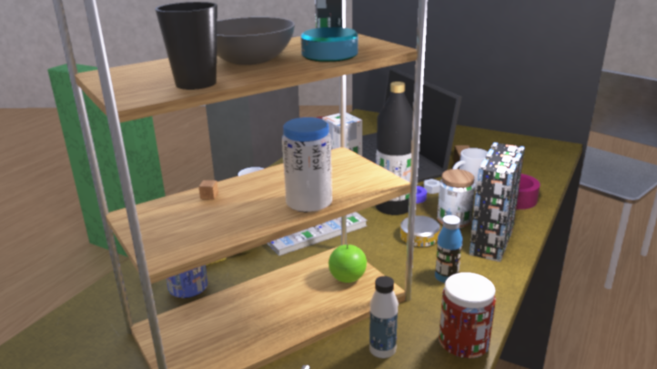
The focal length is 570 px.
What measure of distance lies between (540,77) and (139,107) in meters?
1.37

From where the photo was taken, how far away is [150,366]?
0.92 metres

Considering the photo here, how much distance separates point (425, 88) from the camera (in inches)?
62.46

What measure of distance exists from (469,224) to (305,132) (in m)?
0.62

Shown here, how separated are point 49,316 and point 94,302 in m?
0.08

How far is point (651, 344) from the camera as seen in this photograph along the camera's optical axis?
2.26 meters

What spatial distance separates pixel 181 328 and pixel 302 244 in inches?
13.52

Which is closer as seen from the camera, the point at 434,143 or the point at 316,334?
the point at 316,334

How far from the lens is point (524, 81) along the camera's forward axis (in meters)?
1.74

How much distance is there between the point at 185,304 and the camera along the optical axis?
3.456ft

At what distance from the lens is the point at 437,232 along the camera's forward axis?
48.69 inches

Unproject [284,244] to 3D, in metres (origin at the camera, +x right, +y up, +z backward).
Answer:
(-0.096, -0.129, -1.233)

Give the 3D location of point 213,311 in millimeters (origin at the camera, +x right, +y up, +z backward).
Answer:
(-211, -232, -1036)

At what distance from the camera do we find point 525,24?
65.80 inches

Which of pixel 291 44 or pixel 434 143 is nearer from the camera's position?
pixel 291 44

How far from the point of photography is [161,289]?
1119mm

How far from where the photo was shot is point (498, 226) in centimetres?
115.3

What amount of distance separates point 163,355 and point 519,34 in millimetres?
1375

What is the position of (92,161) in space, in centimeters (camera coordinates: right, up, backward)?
(-35.9, 3.5, -85.3)

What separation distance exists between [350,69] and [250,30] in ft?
0.62
